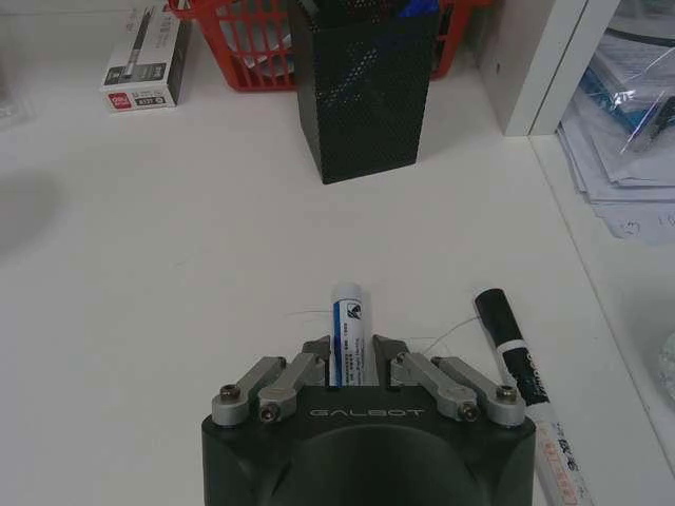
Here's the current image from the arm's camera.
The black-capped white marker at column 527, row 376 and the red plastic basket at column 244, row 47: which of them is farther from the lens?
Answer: Of the black-capped white marker at column 527, row 376 and the red plastic basket at column 244, row 47, the camera is farther from the red plastic basket.
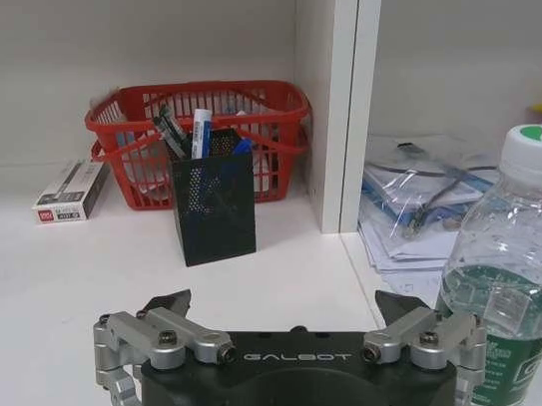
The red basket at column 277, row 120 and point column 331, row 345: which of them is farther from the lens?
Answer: Of the red basket at column 277, row 120 and point column 331, row 345, the camera is farther from the red basket at column 277, row 120.
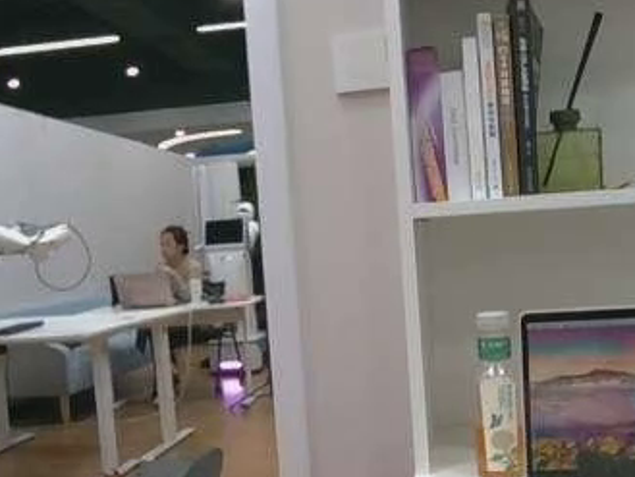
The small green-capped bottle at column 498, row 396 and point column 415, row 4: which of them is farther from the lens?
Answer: Of the small green-capped bottle at column 498, row 396 and point column 415, row 4, the camera is farther from point column 415, row 4.
